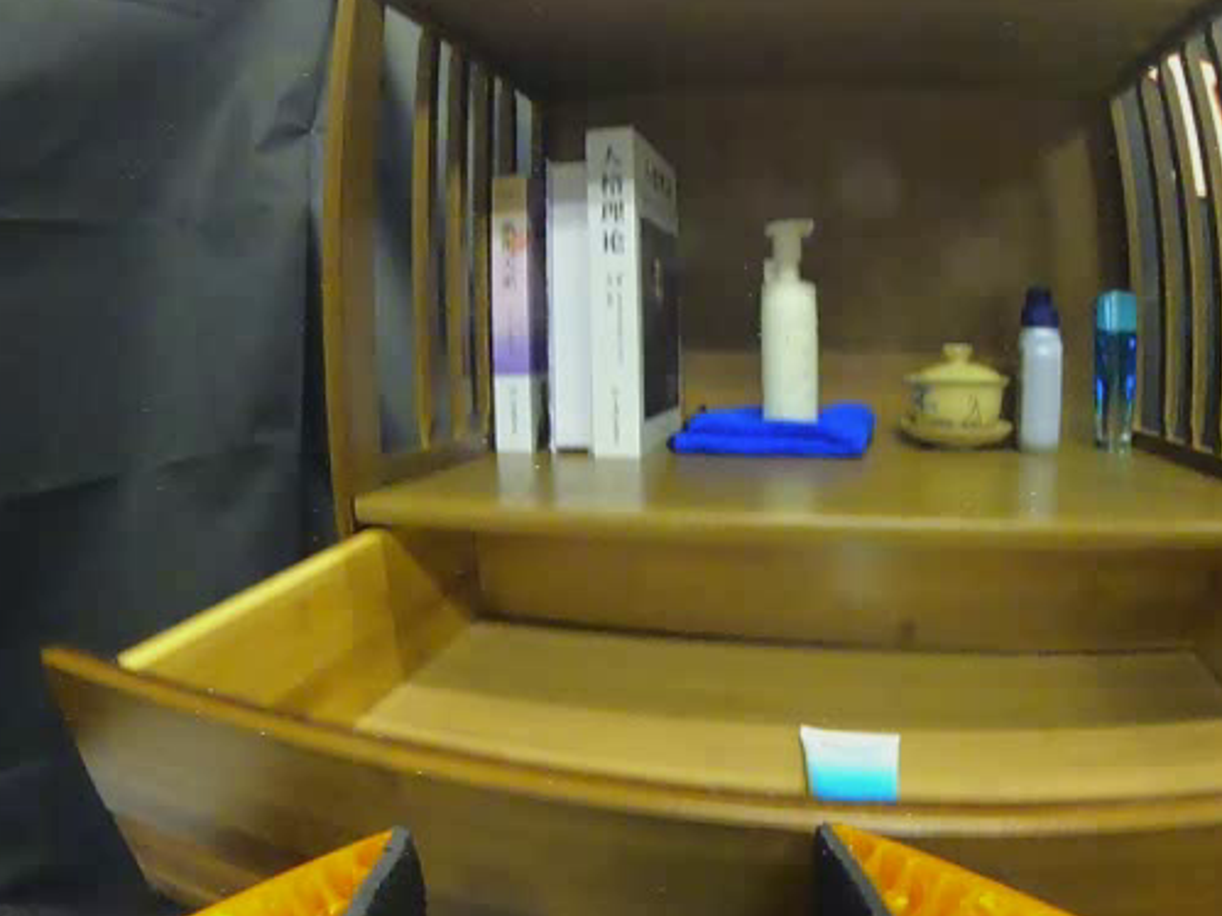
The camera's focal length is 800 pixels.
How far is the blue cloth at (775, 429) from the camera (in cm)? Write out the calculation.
Physical size ≈ 13.9 cm
Edges: (682, 429), (873, 429)
Apparent size = 873 − 682 = 191 px
Depth = focal length × physical size ÷ apparent size = 800 × 13.9 ÷ 191 = 58.2 cm
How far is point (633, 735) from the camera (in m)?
0.38
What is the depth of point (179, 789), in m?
0.21
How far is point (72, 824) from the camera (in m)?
0.77
